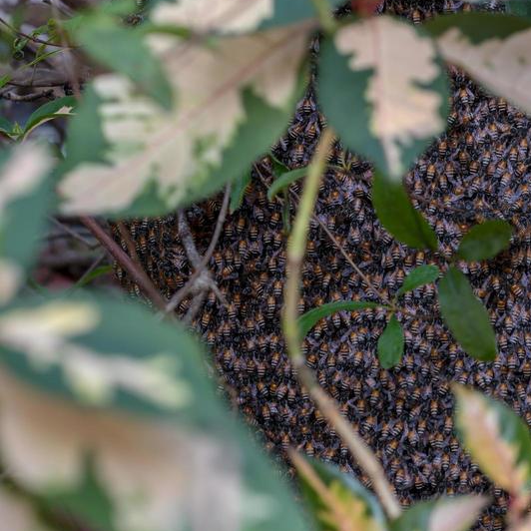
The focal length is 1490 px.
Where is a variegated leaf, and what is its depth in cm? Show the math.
Pixel: (187, 134)
Opposite edges: (61, 196), (306, 48)
Size in pixels = sqrt((306 - 61)^2 + (196 - 48)^2) = 286 px
Actual size ≈ 12.8 cm
Distance = focal length * actual size / size in pixels = 1490 * 12.8 / 286 = 66.7 cm
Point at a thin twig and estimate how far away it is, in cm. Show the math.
Pixel: (293, 332)
Opposite edges: (323, 132), (392, 518)
Size in pixels = sqrt((392 - 323)^2 + (518 - 132)^2) = 392 px
Actual size ≈ 16.5 cm
Distance = focal length * actual size / size in pixels = 1490 * 16.5 / 392 = 62.7 cm
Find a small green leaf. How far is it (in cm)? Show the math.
Pixel: (498, 443)
Opposite edges: (459, 384), (529, 499)
Size in pixels = sqrt((529 - 459)^2 + (499 - 384)^2) = 135 px
Actual size ≈ 5.7 cm
Distance = focal length * actual size / size in pixels = 1490 * 5.7 / 135 = 62.9 cm
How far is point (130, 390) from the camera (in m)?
0.490
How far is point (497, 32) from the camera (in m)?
0.677
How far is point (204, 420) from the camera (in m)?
0.499
